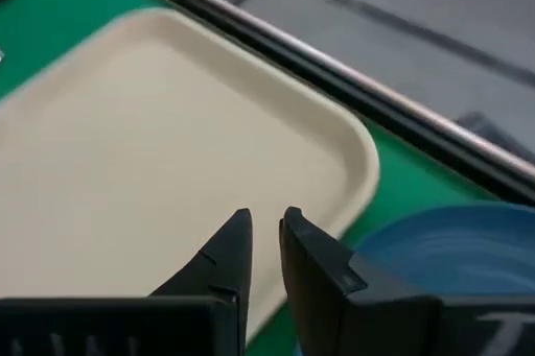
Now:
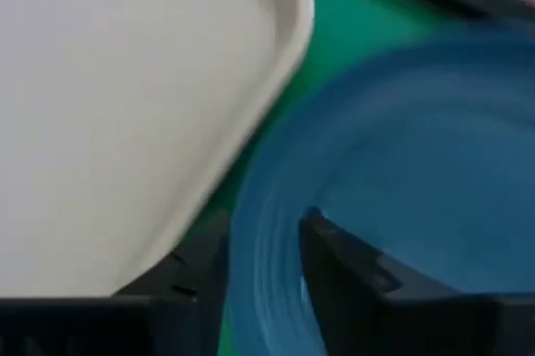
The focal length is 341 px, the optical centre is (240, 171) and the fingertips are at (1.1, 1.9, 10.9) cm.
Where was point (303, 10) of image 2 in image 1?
[370, 165]
